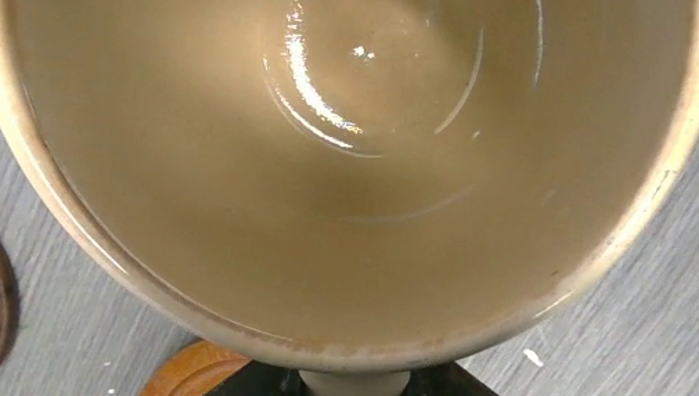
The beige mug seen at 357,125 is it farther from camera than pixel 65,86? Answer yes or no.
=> Yes.
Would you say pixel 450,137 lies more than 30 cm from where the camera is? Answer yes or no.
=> No.
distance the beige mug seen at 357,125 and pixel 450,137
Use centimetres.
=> 2.2
